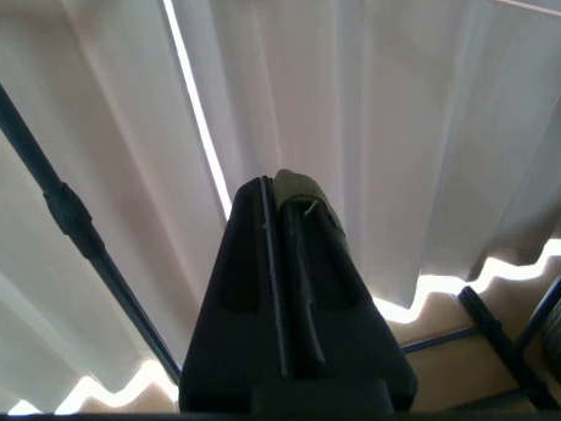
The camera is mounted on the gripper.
How far away from the viewer does pixel (233, 159) sit (centimetres)? -> 58.7 centimetres
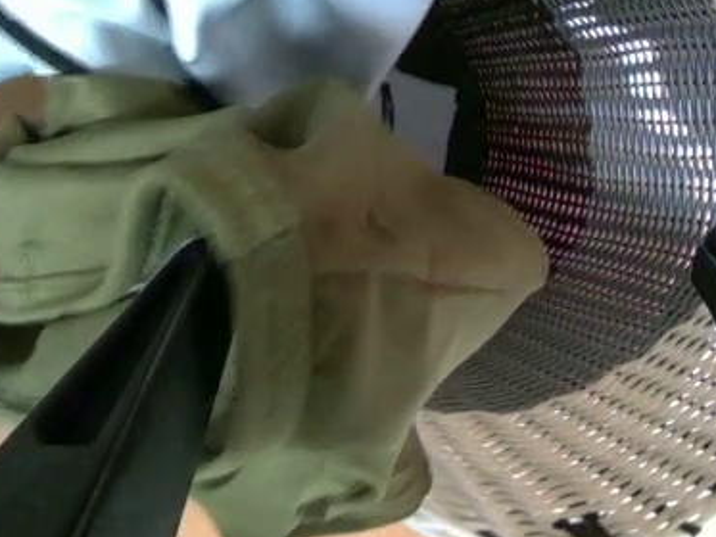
How far away from the viewer does pixel (455, 62) sit (centimetres)? -> 62.3 centimetres
